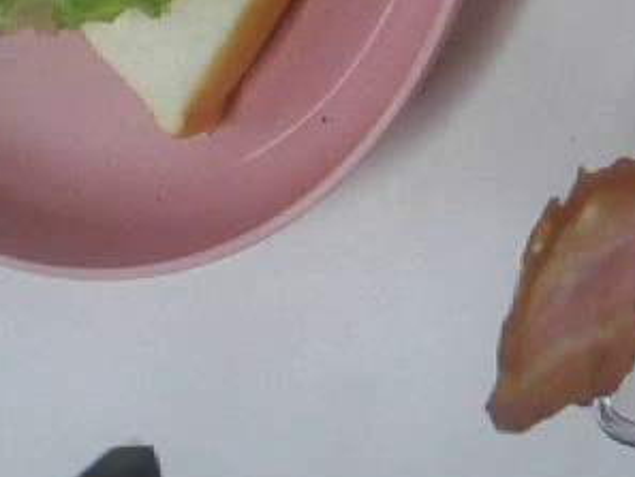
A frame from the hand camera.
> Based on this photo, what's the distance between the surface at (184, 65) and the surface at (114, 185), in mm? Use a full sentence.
Measured point to point, the surface at (184, 65) and the surface at (114, 185) are 47 millimetres apart.
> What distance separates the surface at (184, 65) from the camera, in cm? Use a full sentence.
In camera coordinates, the surface at (184, 65) has a depth of 25.1 centimetres.
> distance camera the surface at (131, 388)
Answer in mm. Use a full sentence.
In camera coordinates, the surface at (131, 388) has a depth of 307 millimetres.
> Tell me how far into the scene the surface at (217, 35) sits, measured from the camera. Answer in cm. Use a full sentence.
Along the camera's viewing axis, the surface at (217, 35) is 24.7 centimetres out.
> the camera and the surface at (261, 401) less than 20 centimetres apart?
nope
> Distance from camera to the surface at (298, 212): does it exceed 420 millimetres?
nope
